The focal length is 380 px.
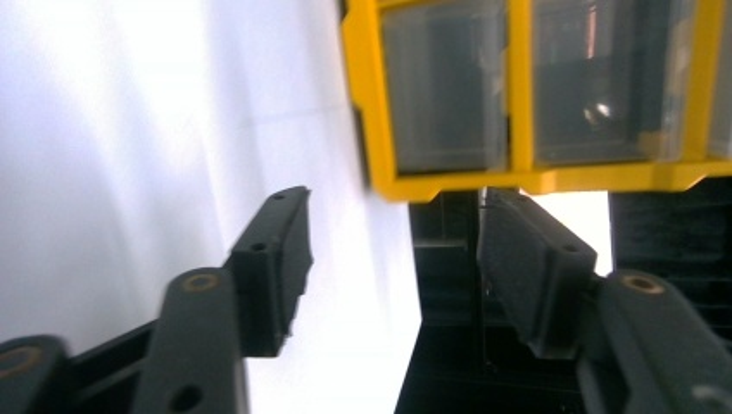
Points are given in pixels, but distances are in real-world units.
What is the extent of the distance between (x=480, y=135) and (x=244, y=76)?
0.17 m

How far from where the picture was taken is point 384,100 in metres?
0.26

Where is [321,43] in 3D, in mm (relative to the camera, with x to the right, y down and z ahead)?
(-26, -99, 227)

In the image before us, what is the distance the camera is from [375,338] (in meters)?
0.30

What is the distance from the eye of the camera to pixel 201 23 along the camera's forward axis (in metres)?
0.13

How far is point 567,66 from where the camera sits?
233 mm

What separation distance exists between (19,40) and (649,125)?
0.946 ft

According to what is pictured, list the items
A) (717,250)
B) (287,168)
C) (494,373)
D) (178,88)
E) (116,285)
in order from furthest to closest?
(717,250)
(494,373)
(287,168)
(178,88)
(116,285)

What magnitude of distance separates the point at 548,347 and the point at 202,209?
113mm

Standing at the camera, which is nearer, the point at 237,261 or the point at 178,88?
the point at 237,261

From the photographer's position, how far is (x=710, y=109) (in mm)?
216

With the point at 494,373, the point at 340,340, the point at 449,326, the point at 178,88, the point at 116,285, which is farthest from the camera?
the point at 449,326

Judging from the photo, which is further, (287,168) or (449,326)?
(449,326)

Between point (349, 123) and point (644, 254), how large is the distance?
2.00 meters

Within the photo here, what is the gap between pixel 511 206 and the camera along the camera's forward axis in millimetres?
95

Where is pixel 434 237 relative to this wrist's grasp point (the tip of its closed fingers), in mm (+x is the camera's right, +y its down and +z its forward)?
(279, 121, 1460)

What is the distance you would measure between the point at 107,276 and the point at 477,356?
1.26 m

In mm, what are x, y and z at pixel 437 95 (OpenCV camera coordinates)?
(50, -77, 261)

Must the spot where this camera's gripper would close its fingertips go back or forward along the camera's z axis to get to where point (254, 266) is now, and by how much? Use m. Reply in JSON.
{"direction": "back", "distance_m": 0.040}

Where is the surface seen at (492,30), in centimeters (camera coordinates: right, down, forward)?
(7.9, -11.0, 23.2)

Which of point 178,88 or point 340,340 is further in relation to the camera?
point 340,340

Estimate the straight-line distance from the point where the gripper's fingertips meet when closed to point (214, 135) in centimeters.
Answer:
7.6

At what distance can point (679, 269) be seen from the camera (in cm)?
171.7

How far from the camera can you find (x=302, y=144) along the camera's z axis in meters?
0.20

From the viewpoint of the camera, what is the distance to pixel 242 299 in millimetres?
73

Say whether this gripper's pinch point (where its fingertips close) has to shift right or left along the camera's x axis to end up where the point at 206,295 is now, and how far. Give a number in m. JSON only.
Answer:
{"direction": "left", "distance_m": 0.036}

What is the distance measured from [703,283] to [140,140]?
90.23 inches
